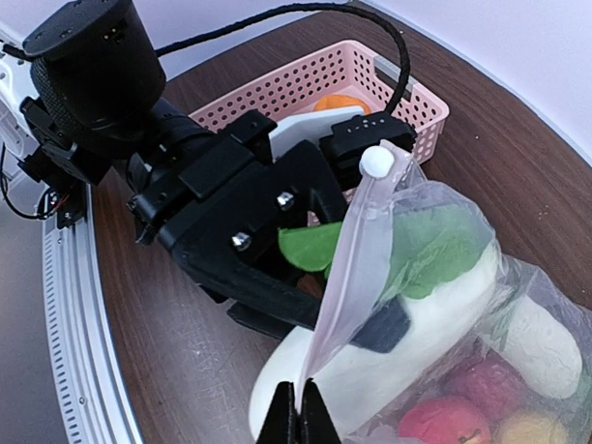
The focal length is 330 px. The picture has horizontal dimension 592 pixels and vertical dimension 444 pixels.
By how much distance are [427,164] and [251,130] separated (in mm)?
333

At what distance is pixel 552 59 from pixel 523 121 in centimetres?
11.3

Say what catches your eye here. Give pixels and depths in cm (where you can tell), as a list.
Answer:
- zip-top bag (535, 281): 28.9 cm
- pink slatted basket (392, 77)
- zipper (355, 252): 10.6 cm

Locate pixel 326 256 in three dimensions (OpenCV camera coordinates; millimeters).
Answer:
(11, 12, 113)

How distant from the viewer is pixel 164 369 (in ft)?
1.10

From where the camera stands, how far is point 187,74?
2.058 feet

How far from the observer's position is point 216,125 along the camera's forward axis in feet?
1.44

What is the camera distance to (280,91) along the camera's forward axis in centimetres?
44.5

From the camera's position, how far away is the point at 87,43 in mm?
101

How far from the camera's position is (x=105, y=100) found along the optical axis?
12.6 centimetres

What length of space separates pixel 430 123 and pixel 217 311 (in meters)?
0.32

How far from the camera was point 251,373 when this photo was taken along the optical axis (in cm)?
31.6

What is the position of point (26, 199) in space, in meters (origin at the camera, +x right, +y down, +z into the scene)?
(-0.594, -0.049, 0.552)

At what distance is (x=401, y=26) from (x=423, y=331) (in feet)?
2.19

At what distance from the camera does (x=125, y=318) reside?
1.231 ft

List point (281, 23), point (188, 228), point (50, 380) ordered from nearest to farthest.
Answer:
1. point (188, 228)
2. point (50, 380)
3. point (281, 23)

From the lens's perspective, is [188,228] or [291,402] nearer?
[291,402]

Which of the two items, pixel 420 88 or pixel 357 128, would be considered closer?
pixel 357 128
